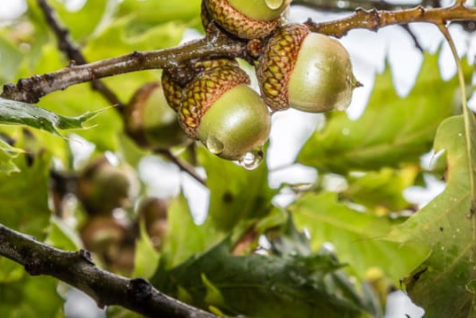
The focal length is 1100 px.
1. Determine whether the acorn at pixel (305, 71) is wider than 0.75 cm. (Y/N)
Y
2. If I'm looking through this camera, how far away is the tree branch at pixel (232, 47)? Answer in a sentence.
Measured from the camera, the tree branch at pixel (232, 47) is 27.4 cm away.
